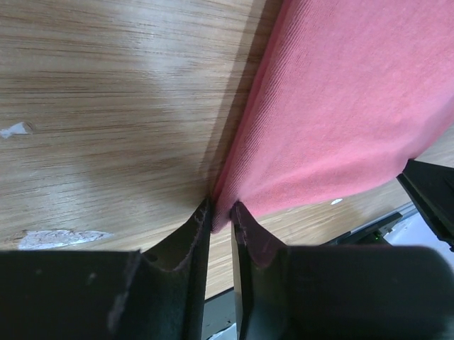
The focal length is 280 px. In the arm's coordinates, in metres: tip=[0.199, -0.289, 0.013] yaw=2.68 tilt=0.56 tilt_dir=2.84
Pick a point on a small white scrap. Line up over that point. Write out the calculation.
Small white scrap: pixel (45, 239)
Spot straight below the gripper: (221, 205)
Error right in the image: about -0.076 m
Error up in the image: about 0.023 m (as if seen from straight overhead; perspective puts the point's pixel below the landing spot)
Image right, in the arm's axes = (cos(yaw), sin(yaw)) = (cos(2.68), sin(2.68)) = (-0.895, 0.445)
Image up, in the arm's axes = (-sin(yaw), cos(yaw)) = (-0.445, -0.895)
Move = error right * image right + error up * image up = -0.076 * (-0.895, 0.445) + 0.023 * (-0.445, -0.895) = (0.058, -0.054) m
Goal = tip + move = (0.199, -0.289) + (0.058, -0.054) = (0.257, -0.343) m
Distance to move = sqrt(0.058^2 + (-0.054)^2) = 0.079 m
Lined up before moving (within 0.02 m)? 0.079 >= 0.02, so no
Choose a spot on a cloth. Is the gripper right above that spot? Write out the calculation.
Cloth: pixel (352, 92)
Spot straight below the gripper: (221, 205)
Error right in the image: about 0.073 m
Error up in the image: about 0.049 m
Image right, in the arm's axes = (cos(yaw), sin(yaw)) = (cos(2.68), sin(2.68)) = (-0.895, 0.445)
Image up, in the arm's axes = (-sin(yaw), cos(yaw)) = (-0.445, -0.895)
Move = error right * image right + error up * image up = 0.073 * (-0.895, 0.445) + 0.049 * (-0.445, -0.895) = (-0.087, -0.011) m
Goal = tip + move = (0.199, -0.289) + (-0.087, -0.011) = (0.112, -0.300) m
Distance to move = sqrt((-0.087)^2 + (-0.011)^2) = 0.088 m
Lined up (within 0.02 m)? 0.088 >= 0.02, so no
